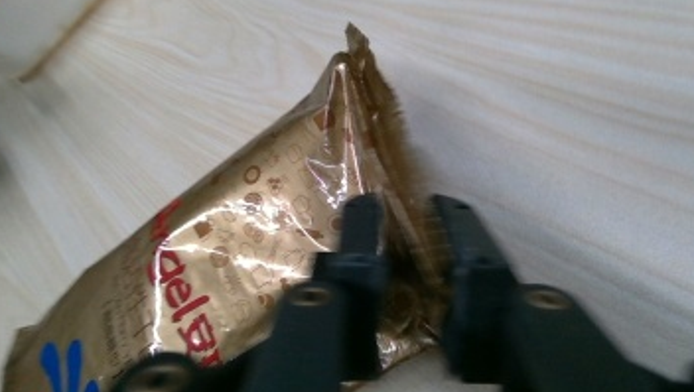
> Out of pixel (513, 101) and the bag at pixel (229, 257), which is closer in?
the bag at pixel (229, 257)
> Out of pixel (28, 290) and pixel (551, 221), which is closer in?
pixel (551, 221)
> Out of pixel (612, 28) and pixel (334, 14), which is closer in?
pixel (612, 28)
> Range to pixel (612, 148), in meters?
0.121 metres
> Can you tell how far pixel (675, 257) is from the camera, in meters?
0.103 metres
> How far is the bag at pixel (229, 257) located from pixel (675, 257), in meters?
0.109 metres
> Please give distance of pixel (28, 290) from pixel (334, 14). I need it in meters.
0.203 metres
